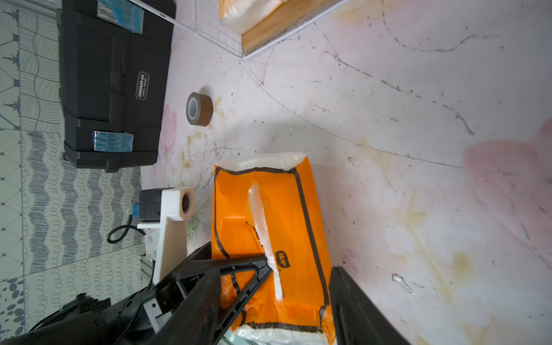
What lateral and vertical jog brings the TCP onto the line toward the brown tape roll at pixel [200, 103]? 13.5 cm left, 3.1 cm up
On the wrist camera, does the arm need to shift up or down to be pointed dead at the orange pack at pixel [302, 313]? down
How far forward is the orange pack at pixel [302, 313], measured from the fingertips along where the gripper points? 3.3 cm
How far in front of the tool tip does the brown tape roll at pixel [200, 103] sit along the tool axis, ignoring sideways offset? 29.6 cm
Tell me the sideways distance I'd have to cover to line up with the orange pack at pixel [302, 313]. 2.3 cm right
